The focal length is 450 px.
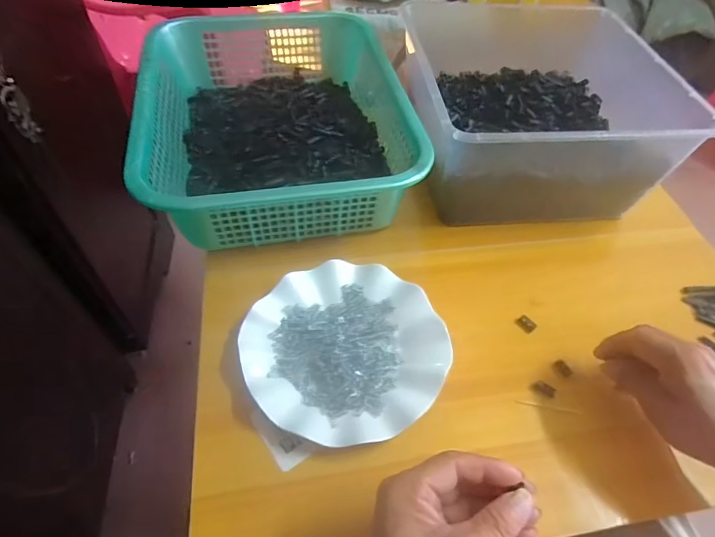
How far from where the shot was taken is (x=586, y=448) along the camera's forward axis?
1.257 feet

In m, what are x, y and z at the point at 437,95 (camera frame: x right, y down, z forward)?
(0.081, -0.174, 0.460)

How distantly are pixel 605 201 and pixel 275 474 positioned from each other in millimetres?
456

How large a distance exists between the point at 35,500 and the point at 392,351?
569 mm

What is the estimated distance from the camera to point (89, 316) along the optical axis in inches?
29.90

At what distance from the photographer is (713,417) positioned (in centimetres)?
30.8

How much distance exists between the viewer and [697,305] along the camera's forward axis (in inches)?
18.80

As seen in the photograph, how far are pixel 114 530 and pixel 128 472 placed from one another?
0.094 m

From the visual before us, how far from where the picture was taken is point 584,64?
0.645m

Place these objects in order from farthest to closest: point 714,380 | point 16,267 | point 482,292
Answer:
1. point 16,267
2. point 482,292
3. point 714,380

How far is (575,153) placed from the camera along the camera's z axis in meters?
0.483

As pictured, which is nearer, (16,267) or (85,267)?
(16,267)

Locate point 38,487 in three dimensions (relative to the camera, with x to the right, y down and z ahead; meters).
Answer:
(-0.441, 0.304, 0.632)

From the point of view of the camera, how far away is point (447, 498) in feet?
0.970

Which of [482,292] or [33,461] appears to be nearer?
[482,292]

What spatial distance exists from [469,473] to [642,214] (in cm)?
44.6

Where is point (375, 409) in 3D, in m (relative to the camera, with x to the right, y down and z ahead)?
(0.015, 0.121, 0.383)

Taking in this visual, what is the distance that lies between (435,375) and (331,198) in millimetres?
202

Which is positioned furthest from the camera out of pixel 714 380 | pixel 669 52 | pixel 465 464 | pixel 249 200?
pixel 669 52

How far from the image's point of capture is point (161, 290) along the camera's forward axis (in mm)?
1049

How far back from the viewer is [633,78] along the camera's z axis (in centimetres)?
56.7

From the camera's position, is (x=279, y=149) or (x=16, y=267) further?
(x=16, y=267)

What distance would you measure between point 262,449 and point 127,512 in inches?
24.56
